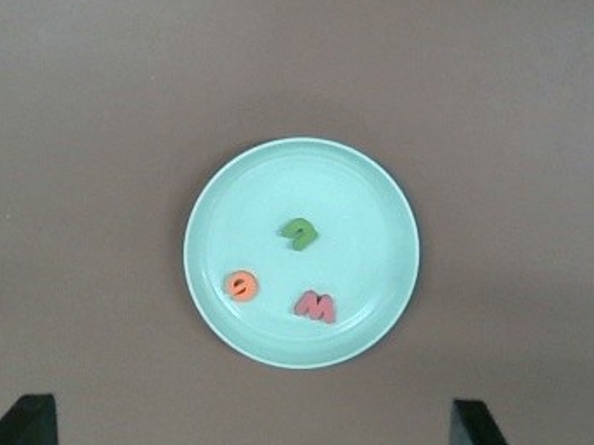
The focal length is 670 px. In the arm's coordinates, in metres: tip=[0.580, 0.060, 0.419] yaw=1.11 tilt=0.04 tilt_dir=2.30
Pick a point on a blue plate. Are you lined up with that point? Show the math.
Blue plate: at (362, 255)
Spot straight below the gripper: (280, 201)
Gap right in the picture ≈ 0.071 m
Gap up in the picture ≈ -0.048 m
Picture right, in the arm's axes = (cos(yaw), sin(yaw)) = (cos(1.11), sin(1.11)) = (0.445, 0.896)
Picture up, in the arm's axes = (-sin(yaw), cos(yaw)) = (-0.896, 0.445)
Move = gap right × picture right + gap up × picture up = 0.071 × (0.445, 0.896) + (-0.048) × (-0.896, 0.445) = (0.075, 0.042) m
Goal = tip + move = (0.580, 0.060) + (0.075, 0.042) = (0.655, 0.102) m
Distance to move = √(0.075² + 0.042²) = 0.086 m
Lined up (within 0.02 m)? 0.086 ≥ 0.02, so no
